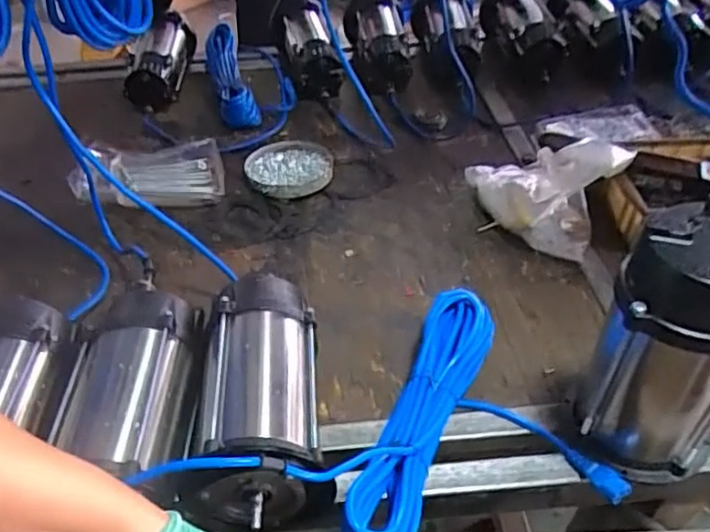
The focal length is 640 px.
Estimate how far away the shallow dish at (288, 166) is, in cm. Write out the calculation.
Edges: (243, 170), (333, 170)
Physical size: about 14.7 cm
Apparent size = 333 - 243 = 90 px
Depth = focal length * physical size / apparent size = 640 * 14.7 / 90 = 104.5 cm
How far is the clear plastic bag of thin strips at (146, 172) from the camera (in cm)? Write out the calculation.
Edges: (66, 176), (224, 172)
Physical size: about 25.7 cm
Apparent size = sqrt((224 - 66)^2 + (176 - 172)^2) = 158 px
Depth = focal length * physical size / apparent size = 640 * 25.7 / 158 = 104.1 cm
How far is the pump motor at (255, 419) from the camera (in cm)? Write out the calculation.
Edges: (290, 281), (244, 530)
Physical size: about 26.4 cm
Apparent size = sqrt((290 - 244)^2 + (530 - 281)^2) = 253 px
Depth = focal length * physical size / apparent size = 640 * 26.4 / 253 = 66.8 cm
